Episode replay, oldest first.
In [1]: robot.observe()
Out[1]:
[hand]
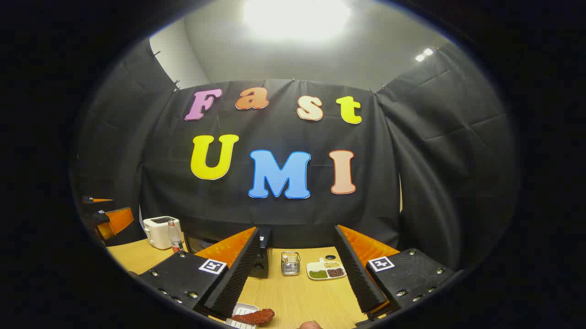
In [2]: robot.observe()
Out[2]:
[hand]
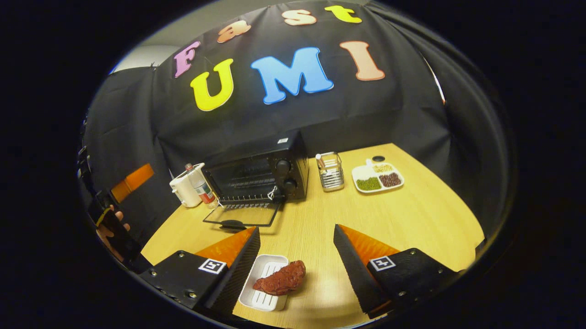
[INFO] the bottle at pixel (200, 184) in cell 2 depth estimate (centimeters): 47.1
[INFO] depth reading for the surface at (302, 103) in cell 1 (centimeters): 90.5
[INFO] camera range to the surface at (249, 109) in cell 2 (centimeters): 66.0
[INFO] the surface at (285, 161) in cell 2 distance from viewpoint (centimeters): 38.0
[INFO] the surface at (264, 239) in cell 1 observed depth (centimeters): 48.7
